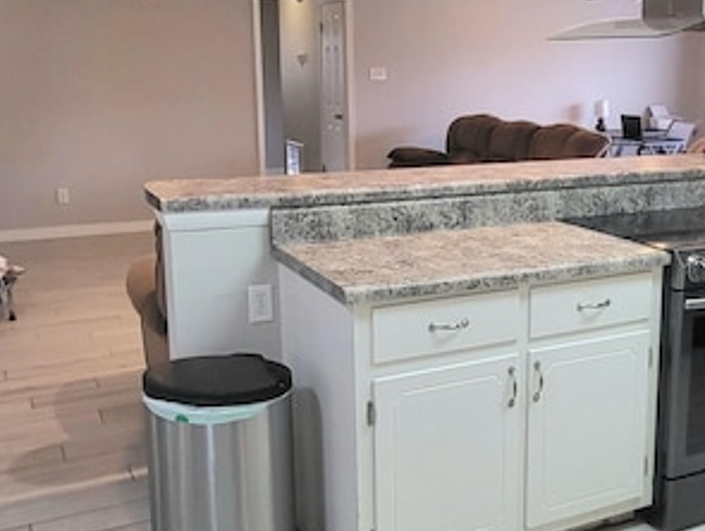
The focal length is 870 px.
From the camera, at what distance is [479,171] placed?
308cm

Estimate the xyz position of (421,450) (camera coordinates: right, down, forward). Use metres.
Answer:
(0.18, 0.47, 2.25)

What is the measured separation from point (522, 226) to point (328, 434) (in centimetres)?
95

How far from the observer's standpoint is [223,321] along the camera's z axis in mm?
2691

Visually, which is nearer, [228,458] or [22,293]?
[228,458]

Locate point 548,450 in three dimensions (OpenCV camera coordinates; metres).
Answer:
(0.55, 0.52, 2.39)

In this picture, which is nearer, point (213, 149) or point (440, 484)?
point (440, 484)

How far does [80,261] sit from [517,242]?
471 cm

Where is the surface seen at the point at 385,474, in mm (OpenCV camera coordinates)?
(91, 523, 2223)

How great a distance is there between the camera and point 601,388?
2410 mm

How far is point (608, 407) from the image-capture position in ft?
7.98

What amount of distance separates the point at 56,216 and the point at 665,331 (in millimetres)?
6079

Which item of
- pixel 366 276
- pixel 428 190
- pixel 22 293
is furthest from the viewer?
pixel 22 293

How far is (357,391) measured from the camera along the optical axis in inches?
85.5

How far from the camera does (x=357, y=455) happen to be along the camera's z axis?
2.20 meters

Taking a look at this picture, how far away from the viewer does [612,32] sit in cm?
283

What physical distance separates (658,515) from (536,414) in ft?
2.00

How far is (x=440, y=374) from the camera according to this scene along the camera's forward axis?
223 centimetres

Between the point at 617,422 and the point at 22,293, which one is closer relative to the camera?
the point at 617,422

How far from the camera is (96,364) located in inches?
174

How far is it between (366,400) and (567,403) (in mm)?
595

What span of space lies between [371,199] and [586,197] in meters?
0.79

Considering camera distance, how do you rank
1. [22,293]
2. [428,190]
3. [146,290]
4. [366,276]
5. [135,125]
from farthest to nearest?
[135,125] > [22,293] > [146,290] > [428,190] > [366,276]
